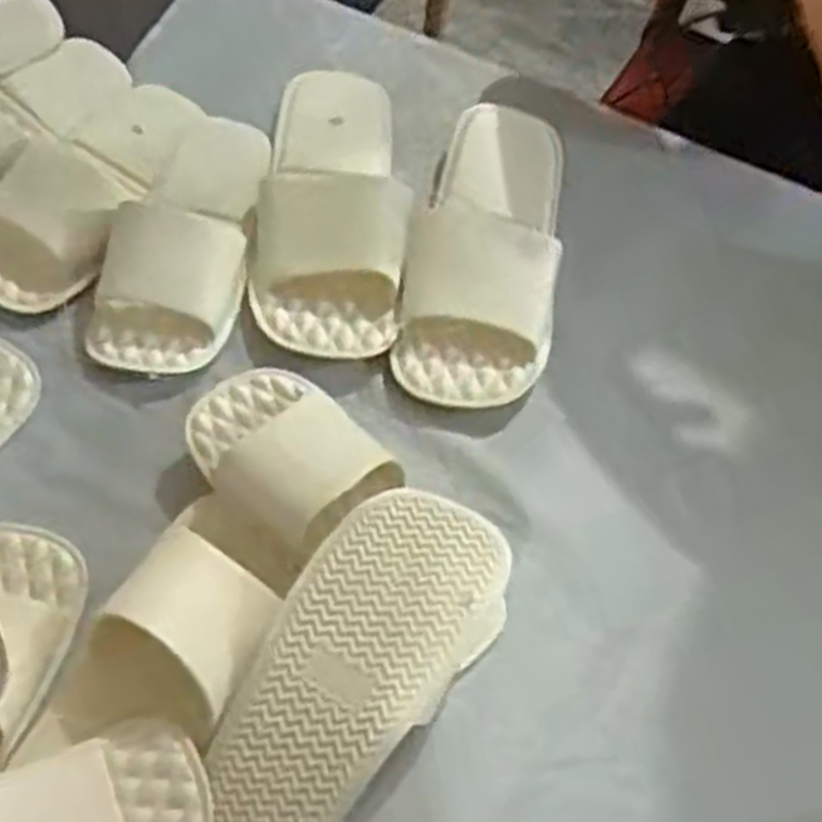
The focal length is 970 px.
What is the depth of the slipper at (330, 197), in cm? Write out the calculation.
Edge pixels: (352, 73), (315, 358)
Real size across the line of sight: about 21.1 cm
Size in the image = sqrt((352 - 315)^2 + (358 - 73)^2) = 287 px
Distance from the camera = focal length * real size / size in the image = 970 * 21.1 / 287 = 71.3 cm
